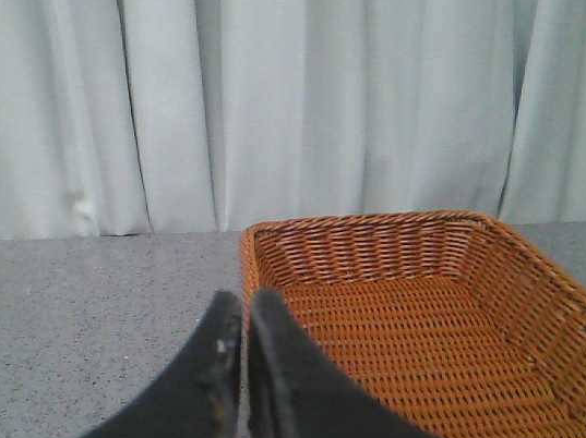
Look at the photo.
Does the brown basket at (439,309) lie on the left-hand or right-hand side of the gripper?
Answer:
Right for the brown basket.
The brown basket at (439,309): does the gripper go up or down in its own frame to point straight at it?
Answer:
It's down.
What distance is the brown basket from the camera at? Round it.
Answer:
Around 47 centimetres.
